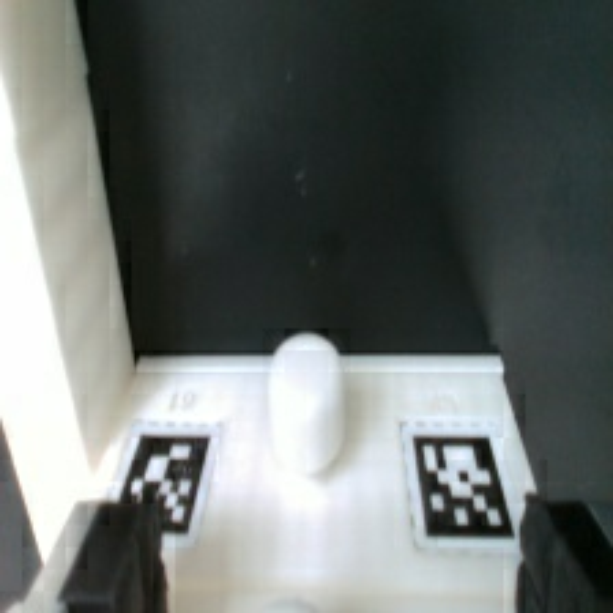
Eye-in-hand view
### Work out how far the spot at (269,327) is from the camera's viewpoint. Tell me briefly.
5.3 inches.

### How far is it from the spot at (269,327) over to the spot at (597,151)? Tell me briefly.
That's roughly 3.7 inches.

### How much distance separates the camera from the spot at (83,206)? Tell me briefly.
The camera is 4.5 inches from the spot at (83,206).

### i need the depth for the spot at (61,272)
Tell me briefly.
Roughly 4.1 inches from the viewpoint.

